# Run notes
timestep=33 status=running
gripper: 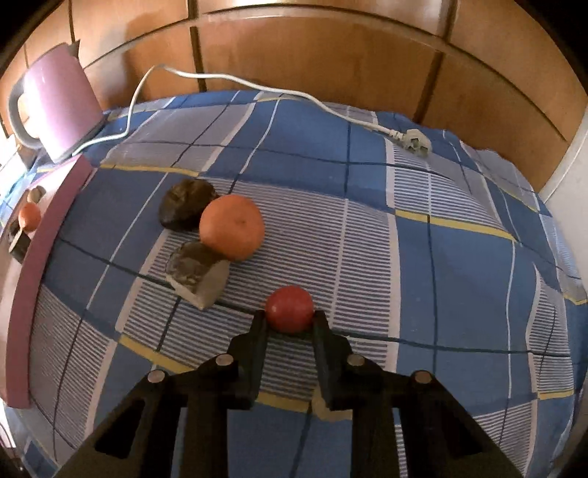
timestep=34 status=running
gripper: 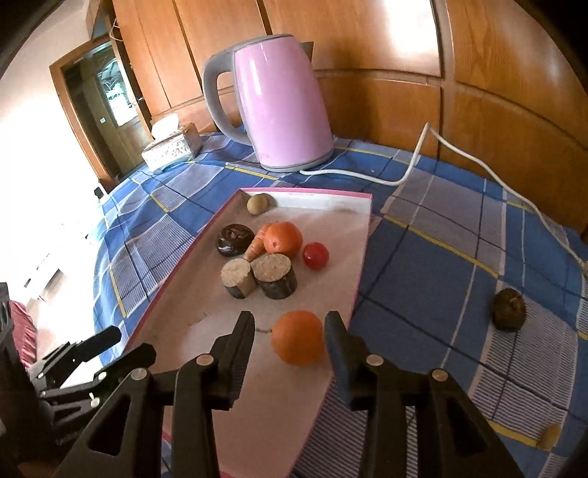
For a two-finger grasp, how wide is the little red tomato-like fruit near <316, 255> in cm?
roughly 2.6 centimeters
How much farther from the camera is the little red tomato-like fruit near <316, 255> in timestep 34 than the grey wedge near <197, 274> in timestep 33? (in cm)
10.2 centimeters
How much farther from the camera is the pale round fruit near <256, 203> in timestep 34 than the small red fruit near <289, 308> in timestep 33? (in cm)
18.0 centimeters
